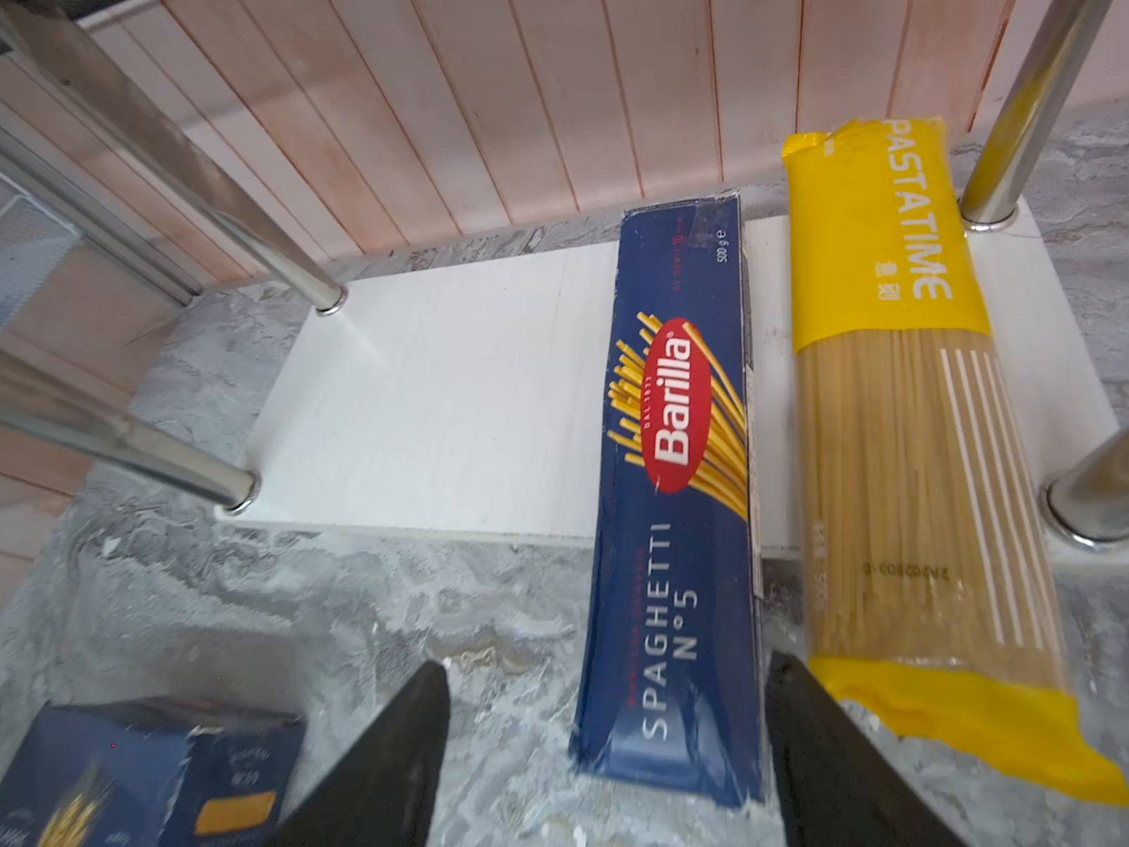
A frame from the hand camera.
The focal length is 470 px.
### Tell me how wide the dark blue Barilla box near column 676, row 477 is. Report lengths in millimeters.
67mm

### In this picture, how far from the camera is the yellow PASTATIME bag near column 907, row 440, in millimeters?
193mm

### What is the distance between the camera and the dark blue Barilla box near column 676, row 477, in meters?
0.203m

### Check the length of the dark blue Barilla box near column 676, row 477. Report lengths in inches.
10.7in

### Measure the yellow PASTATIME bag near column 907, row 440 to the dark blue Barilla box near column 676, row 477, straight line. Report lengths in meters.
0.095m

